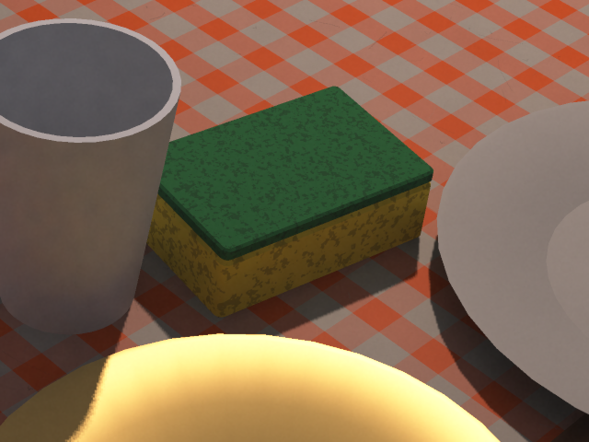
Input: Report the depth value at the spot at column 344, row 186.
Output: 27 in
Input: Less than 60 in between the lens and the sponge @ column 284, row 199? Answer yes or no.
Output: Yes
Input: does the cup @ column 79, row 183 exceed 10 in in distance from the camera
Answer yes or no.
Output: Yes
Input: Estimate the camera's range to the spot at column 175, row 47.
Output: 32 in
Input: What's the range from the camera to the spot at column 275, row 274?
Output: 27 in
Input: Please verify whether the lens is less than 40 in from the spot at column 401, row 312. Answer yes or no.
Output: Yes
